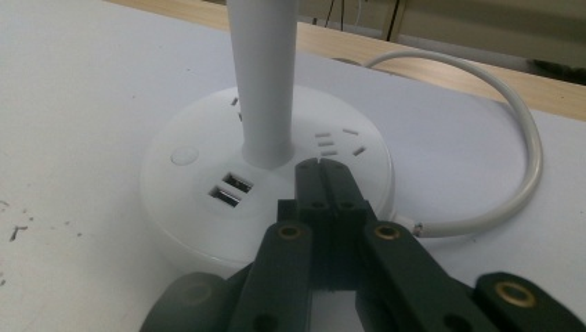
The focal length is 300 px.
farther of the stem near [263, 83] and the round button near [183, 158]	the round button
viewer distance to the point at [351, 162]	14 centimetres
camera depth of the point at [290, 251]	6 centimetres
